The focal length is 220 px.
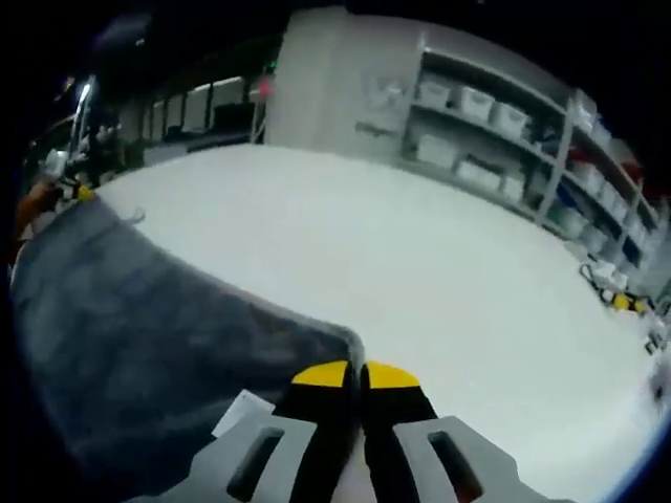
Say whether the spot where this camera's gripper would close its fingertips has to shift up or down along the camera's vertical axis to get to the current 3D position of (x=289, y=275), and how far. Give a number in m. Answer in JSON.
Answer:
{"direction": "up", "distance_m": 0.044}

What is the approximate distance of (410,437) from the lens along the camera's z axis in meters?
0.050

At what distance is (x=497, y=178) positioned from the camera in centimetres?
170.5

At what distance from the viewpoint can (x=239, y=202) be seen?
28.7 cm

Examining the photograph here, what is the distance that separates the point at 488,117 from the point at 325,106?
5.585ft

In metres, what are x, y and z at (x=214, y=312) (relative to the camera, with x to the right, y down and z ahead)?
(-0.098, 0.037, 0.137)

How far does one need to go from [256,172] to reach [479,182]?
6.768 feet

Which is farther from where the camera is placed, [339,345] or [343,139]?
[343,139]

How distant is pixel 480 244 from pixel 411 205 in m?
0.151

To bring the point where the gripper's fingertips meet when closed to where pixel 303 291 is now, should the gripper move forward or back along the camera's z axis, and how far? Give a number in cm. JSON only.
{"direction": "forward", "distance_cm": 3.8}

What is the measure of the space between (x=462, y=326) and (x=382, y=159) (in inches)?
98.32

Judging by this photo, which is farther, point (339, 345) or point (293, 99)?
point (293, 99)

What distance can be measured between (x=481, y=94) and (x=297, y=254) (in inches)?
78.18

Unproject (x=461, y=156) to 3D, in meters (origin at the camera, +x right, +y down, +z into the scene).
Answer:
(1.223, -1.141, 2.013)

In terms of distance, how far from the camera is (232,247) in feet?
0.636

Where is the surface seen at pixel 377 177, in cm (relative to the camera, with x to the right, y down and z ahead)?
(7.7, -22.7, 57.1)

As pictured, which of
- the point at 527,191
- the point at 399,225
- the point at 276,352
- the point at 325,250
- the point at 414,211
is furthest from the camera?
the point at 527,191

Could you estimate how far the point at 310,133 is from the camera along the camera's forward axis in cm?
225.5

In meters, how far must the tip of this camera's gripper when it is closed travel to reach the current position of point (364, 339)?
0.012

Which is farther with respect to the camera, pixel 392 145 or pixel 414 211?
pixel 392 145

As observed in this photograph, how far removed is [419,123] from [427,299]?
244.0cm

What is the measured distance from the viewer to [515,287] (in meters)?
0.228

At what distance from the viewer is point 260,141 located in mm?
2352

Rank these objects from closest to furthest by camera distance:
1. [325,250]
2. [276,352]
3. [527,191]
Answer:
[276,352], [325,250], [527,191]

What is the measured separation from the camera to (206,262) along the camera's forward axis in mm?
167

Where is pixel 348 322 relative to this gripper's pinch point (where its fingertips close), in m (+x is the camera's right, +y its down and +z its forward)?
(-0.012, -0.014, 0.020)

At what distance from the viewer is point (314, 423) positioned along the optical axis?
0.058 m
